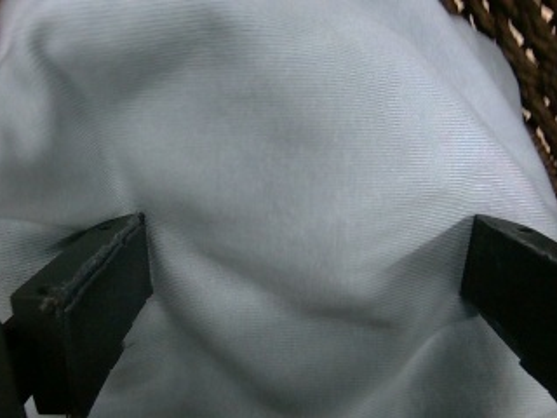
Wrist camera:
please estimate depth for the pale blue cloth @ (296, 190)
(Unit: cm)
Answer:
It's about 9.0 centimeters away.
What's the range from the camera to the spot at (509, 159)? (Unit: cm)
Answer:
The spot at (509, 159) sits about 9.3 centimeters away.
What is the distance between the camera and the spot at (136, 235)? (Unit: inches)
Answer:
It's roughly 3.5 inches from the lens.
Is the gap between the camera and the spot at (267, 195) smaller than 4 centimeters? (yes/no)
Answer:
no
